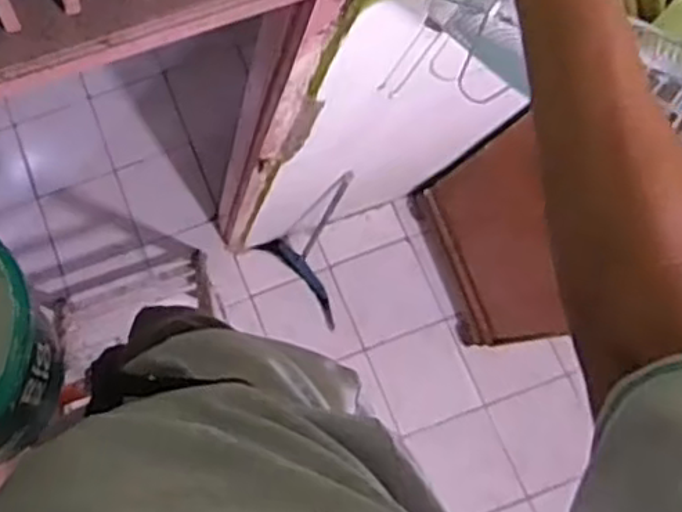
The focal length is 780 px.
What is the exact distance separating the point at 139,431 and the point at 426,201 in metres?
2.48

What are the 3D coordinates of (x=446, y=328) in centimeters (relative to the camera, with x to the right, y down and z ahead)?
(33.3, 23.6, 292.2)

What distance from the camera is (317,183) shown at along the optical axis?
2.83m

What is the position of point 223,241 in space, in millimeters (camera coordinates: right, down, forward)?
(-431, -53, 2828)

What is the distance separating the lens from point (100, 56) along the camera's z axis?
0.80 m

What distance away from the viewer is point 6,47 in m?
0.77

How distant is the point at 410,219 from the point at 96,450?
100.19 inches

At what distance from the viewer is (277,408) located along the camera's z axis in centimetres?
47.0

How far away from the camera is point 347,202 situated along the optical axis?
116.80 inches

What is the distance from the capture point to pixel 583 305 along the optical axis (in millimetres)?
415

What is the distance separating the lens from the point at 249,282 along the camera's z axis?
9.599ft

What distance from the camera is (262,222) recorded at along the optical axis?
2.94 meters

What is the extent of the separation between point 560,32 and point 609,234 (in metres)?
0.10

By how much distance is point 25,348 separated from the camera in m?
0.48

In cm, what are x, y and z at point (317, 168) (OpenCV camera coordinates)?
(-9.3, -31.6, 281.5)

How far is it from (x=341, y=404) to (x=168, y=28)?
0.47 m
